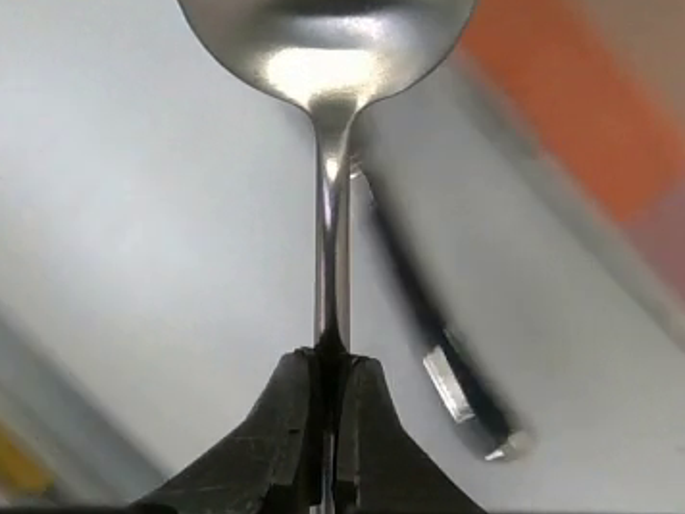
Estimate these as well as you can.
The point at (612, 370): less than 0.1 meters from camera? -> no
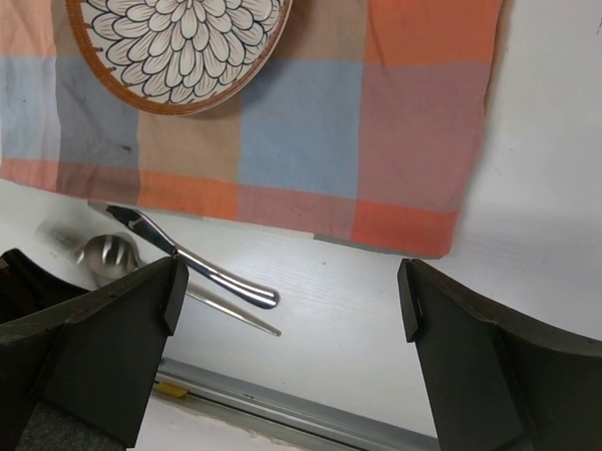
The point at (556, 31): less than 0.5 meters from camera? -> yes
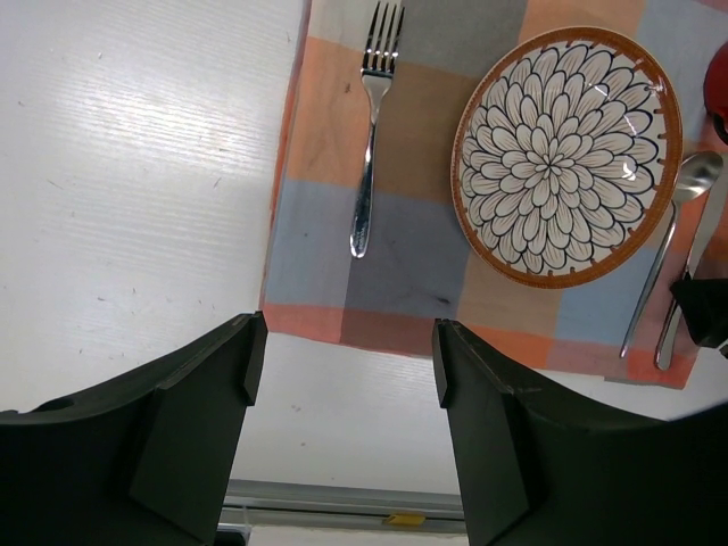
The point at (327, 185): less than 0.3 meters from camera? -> no
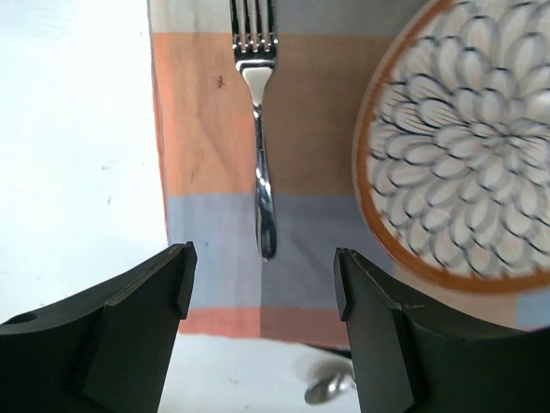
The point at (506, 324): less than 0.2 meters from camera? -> no
